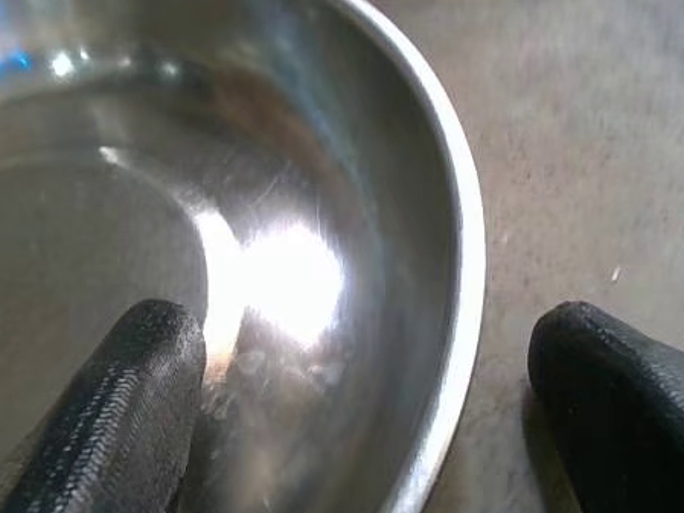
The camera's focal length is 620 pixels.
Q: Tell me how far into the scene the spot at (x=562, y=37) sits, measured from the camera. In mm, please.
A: about 165 mm
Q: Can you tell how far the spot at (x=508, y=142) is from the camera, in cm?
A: about 14.4 cm
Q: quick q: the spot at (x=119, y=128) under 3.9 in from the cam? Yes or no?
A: no
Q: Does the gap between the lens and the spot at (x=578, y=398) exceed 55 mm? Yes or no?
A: yes
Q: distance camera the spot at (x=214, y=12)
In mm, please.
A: about 147 mm
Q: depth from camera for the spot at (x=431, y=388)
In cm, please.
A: about 8.0 cm
